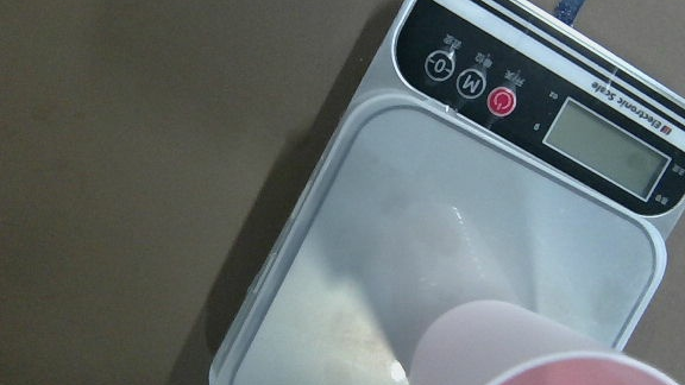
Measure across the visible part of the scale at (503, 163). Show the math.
Real span ≈ 14.7 cm
Edge pixels: (310, 178), (623, 346)
Apparent span = √((623 - 310)² + (346 - 178)²) = 355 px
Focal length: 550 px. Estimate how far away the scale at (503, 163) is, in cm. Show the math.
Distance from the camera = focal length × real span / apparent span = 550 × 14.7 / 355 = 22.8 cm
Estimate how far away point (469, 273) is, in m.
0.217
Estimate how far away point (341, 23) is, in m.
0.230
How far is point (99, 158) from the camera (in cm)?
22.6
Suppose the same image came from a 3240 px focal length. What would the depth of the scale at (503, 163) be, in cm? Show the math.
Distance from the camera = focal length × real span / apparent span = 3240 × 14.7 / 355 = 134.2 cm
